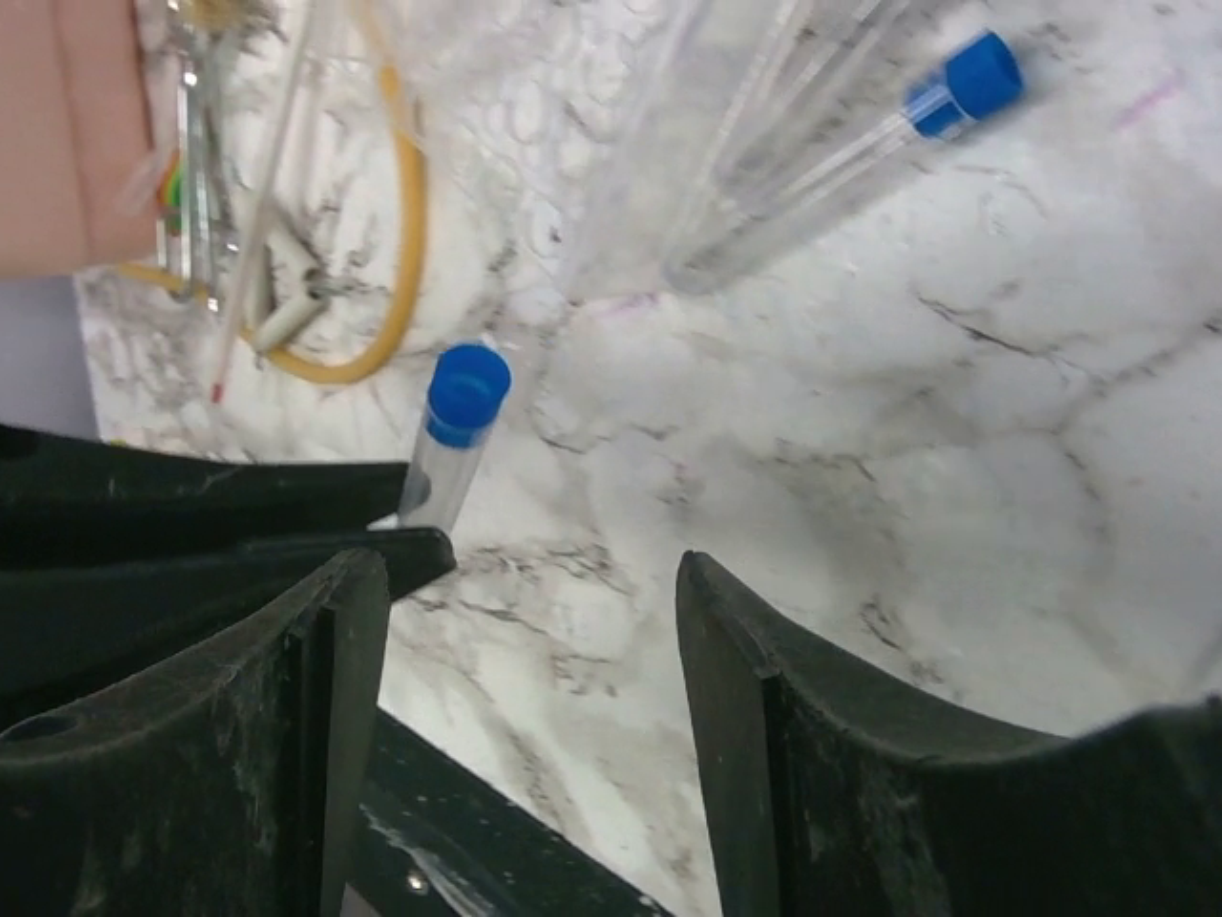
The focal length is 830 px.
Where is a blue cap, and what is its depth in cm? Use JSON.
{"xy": [472, 381], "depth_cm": 13.9}
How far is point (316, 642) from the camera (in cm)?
10.6
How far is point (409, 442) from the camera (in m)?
0.32
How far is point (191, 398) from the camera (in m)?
0.48
